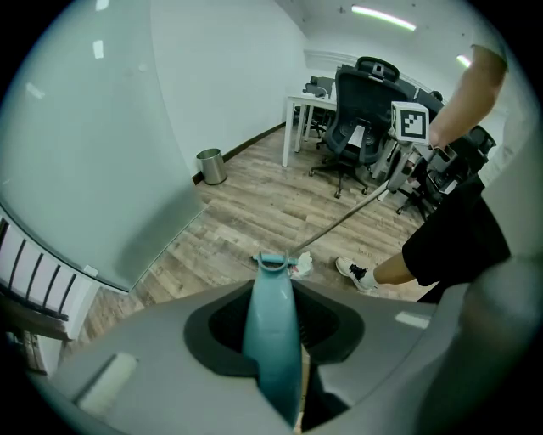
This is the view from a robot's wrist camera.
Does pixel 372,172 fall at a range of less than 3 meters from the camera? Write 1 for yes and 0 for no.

1

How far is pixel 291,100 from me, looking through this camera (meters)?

0.862

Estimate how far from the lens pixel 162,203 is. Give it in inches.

25.3

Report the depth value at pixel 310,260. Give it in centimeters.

74.8

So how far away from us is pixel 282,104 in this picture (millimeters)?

2098

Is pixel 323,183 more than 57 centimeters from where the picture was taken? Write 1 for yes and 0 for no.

1

